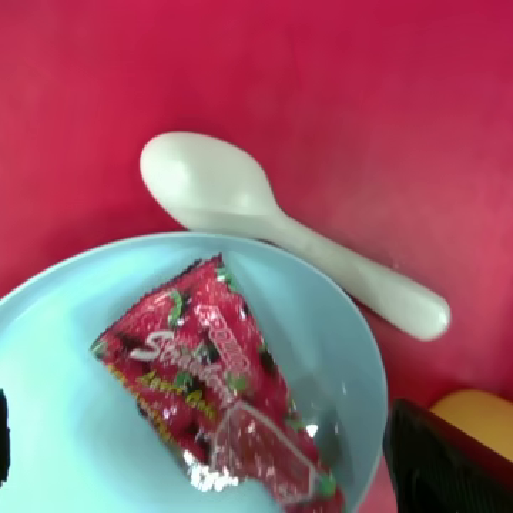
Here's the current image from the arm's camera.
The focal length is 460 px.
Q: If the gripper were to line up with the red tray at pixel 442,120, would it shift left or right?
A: right
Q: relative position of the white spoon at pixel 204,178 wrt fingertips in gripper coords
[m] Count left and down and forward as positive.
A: [-0.002, -0.025, 0.089]
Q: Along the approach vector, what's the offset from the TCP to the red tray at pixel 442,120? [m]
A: 0.128
